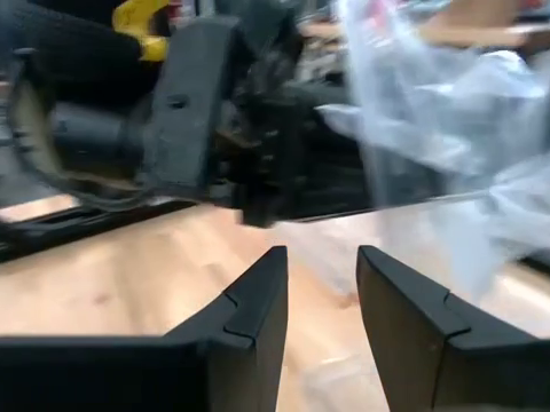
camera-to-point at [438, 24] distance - 136.4 cm
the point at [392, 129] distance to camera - 16.5 cm
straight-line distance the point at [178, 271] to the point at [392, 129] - 36.7 cm
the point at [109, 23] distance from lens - 17.2 cm
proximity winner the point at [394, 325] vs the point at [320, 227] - the point at [394, 325]
